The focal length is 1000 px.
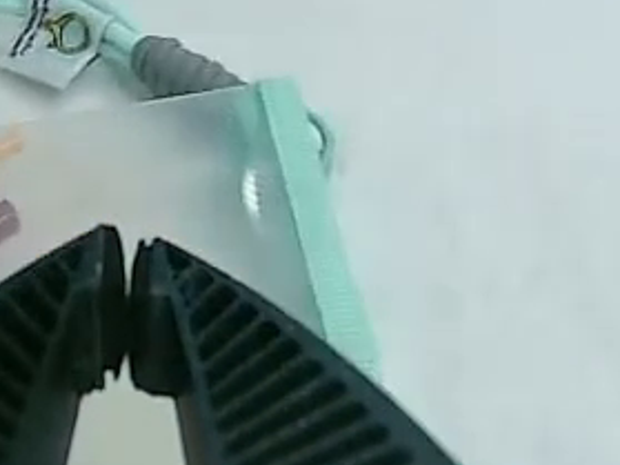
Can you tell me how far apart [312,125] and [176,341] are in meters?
0.162

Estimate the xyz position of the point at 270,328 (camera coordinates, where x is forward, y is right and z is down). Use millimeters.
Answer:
(118, -5, 11)

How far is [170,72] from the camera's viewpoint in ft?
0.911

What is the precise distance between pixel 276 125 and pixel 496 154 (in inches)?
2.33

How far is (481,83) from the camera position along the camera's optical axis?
0.292m

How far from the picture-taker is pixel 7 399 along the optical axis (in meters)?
0.103

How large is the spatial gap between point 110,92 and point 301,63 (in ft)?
0.189

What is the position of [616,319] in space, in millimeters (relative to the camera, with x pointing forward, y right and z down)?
(244, 70, 19)

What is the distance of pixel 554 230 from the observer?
259mm

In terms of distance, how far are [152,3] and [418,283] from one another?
13.0 cm

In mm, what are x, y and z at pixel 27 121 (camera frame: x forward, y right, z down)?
(277, -80, -31)

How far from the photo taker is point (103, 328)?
0.124 metres

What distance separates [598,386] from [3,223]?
0.485 ft

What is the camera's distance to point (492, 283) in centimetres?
24.9

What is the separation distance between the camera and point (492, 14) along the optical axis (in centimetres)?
31.0

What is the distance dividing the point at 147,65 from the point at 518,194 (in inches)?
4.20

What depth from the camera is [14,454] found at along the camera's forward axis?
0.096 metres

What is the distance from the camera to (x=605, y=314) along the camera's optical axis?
0.244m
